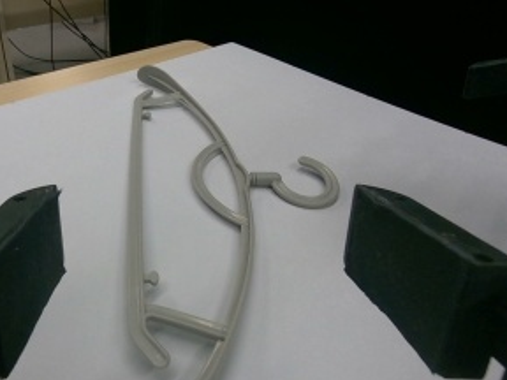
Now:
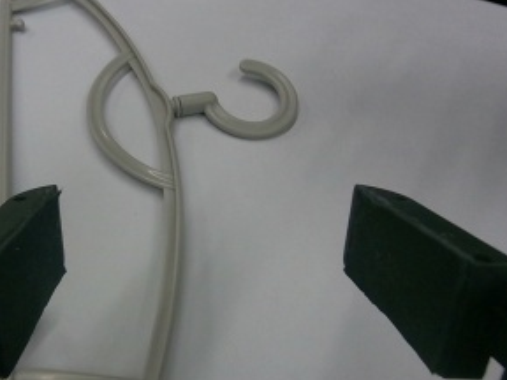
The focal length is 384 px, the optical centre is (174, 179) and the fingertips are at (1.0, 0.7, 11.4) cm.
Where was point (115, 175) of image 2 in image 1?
[208, 213]
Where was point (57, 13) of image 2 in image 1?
[172, 112]
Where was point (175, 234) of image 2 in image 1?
[248, 253]
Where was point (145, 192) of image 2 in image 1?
[229, 228]
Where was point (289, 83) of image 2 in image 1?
[333, 175]
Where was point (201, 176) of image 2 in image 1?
[267, 224]
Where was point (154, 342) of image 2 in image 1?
[231, 308]
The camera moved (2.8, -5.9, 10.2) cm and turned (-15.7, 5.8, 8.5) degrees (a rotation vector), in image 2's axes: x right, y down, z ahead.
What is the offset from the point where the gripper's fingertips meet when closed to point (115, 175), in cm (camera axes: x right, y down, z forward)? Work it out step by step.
In image 1: (208, 213)
Lens distortion: small
With the camera's turn undone = (208, 213) rotated by (15.7, -5.8, -8.5) degrees = (166, 105)
Disparity in y = 105 - 175 = -70 px
Pixels from centre = 105 - 179 = -74 px
Depth = (focal length * move down - pixels from centre * move ahead) / disparity = (384 * (-5.9) - (-74) * 10.2) / (-70) = (-2265.6 - (-754.8)) / (-70) = -1510.8 / (-70) = 21.6 cm
Right of the camera = (x - centre x) * depth / focal length = (115 - 174) * 21.6 / 384 = -3.3 cm
Down from the camera = (y - centre y) * depth / focal length = (175 - 179) * 21.6 / 384 = -0.2 cm
From the fingertips = (right, down, depth) - fingertips = (-3.3, -0.2, 21.6) - (1.0, 0.7, 11.4) = (-4.3, -0.9, 10.2) cm
Is that point where the fingertips would close? no
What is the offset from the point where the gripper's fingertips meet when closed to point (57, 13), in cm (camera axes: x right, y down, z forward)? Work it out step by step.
In image 1: (172, 112)
Lens distortion: small
With the camera's turn undone = (172, 112) rotated by (15.7, -5.8, -8.5) degrees = (112, -1)
Disparity in x = 112 - 57 = 55 px
Pixels from centre = 112 - 174 = -62 px
Depth = (focal length * move right - pixels from centre * move ahead) / disparity = (384 * 2.8 - (-62) * 10.2) / 55 = (1075.2 - (-632.4)) / 55 = 1707.6 / 55 = 31.0 cm
Right of the camera ≈ -9.6 cm
Down from the camera ≈ -13.6 cm
From the fingertips = (right, down, depth) - fingertips = (-9.6, -13.6, 31.0) - (1.0, 0.7, 11.4) = (-10.6, -14.3, 19.6) cm
Is that point where the fingertips would close? no
